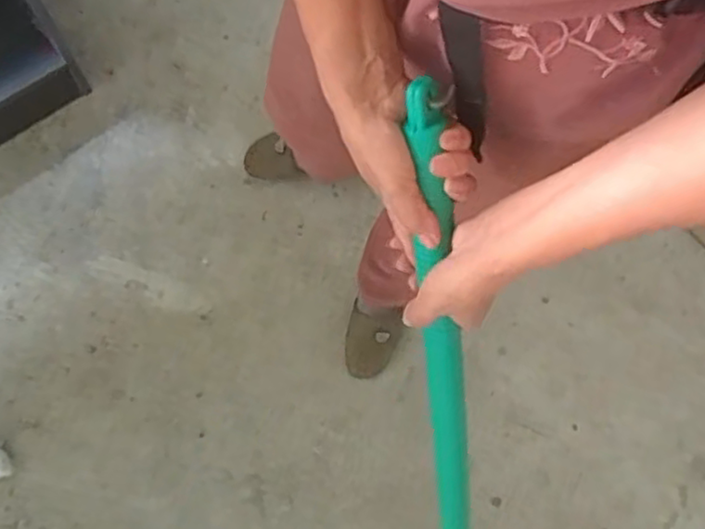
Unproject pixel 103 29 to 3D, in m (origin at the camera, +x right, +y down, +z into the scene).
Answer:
(-0.513, -0.483, 1.356)

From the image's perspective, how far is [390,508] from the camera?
1.114m

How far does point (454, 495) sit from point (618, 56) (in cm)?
44.2

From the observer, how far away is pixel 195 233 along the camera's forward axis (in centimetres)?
125.1

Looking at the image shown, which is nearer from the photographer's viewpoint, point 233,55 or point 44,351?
point 44,351

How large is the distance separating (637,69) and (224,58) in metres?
1.095

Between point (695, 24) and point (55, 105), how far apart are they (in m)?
1.241

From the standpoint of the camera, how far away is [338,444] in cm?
114.0

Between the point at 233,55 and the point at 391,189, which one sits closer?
the point at 391,189

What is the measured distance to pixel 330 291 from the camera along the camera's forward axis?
3.973 feet

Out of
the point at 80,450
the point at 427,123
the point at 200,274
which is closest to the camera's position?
the point at 427,123

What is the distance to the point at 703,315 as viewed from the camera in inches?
49.27

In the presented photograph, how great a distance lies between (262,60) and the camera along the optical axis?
4.444 ft

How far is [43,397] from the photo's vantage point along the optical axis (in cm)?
113.4

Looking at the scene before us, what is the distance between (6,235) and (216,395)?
19.60 inches

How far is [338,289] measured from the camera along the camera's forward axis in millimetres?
1210

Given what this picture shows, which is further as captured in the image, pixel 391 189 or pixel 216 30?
pixel 216 30

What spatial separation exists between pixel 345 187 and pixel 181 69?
42.0 cm

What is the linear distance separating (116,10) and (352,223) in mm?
671

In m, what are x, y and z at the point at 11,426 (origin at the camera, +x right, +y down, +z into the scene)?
(-0.573, 0.271, 1.108)

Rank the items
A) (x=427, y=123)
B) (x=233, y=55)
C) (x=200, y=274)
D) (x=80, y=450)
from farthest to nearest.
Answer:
(x=233, y=55) > (x=200, y=274) > (x=80, y=450) > (x=427, y=123)

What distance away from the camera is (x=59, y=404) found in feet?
3.720

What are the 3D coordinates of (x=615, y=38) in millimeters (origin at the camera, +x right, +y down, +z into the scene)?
(141, -122, 375)
